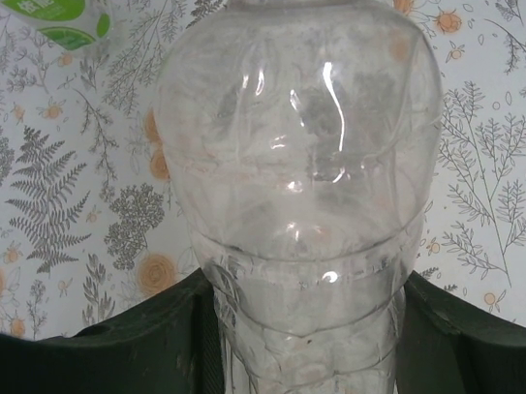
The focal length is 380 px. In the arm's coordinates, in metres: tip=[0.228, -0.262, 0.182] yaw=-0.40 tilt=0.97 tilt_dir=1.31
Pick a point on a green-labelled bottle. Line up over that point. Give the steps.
Green-labelled bottle: pixel (58, 9)
Where the gripper would land: (355, 252)
Gap right in the image ≈ -0.240 m
Gap up in the image ≈ 0.207 m
Image right, in the arm's axes = (cos(yaw), sin(yaw)) = (cos(-0.40), sin(-0.40)) = (0.921, -0.389)
Image up, in the arm's axes = (-sin(yaw), cos(yaw)) = (0.389, 0.921)
Move = gap right × image right + gap up × image up = -0.240 × (0.921, -0.389) + 0.207 × (0.389, 0.921) = (-0.141, 0.284) m
Target = tip + move = (0.228, -0.262) + (-0.141, 0.284) = (0.087, 0.022) m
Distance to move = √((-0.141)² + 0.284²) = 0.317 m
Lined up already (within 0.02 m)? 0.317 ≥ 0.02, so no
